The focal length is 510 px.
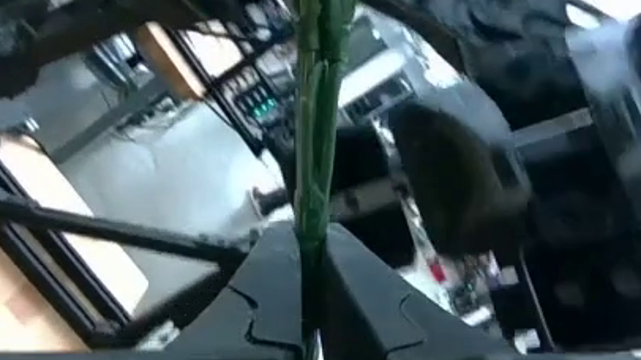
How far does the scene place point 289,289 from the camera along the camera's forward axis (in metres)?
0.076

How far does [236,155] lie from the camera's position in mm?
4026

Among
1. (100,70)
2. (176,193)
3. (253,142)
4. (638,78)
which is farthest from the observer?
(176,193)

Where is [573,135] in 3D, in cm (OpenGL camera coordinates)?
(8.6, 1.6, -18.4)

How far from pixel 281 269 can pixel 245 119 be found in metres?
1.717

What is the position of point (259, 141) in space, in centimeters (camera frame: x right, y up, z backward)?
(-20.8, 13.0, -170.4)

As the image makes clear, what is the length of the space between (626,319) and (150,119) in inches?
115.34

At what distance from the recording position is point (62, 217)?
547mm

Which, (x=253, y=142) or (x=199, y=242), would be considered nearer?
(x=199, y=242)

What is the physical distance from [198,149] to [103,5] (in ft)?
10.163

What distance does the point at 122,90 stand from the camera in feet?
8.269

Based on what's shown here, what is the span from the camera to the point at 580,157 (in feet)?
0.606

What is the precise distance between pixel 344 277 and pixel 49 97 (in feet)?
7.821

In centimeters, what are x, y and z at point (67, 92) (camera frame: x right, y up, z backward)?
(-118.2, 40.8, -225.5)

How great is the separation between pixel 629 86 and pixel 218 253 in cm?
45.0

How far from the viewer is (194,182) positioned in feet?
10.269

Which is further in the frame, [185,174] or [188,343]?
[185,174]

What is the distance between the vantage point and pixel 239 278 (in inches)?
3.07

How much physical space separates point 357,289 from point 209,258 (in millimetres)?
495

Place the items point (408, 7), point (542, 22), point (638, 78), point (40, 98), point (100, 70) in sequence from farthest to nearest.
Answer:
point (100, 70)
point (40, 98)
point (408, 7)
point (542, 22)
point (638, 78)

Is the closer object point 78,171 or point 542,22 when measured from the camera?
point 542,22

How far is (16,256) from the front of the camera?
555mm

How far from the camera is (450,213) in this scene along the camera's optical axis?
171 mm
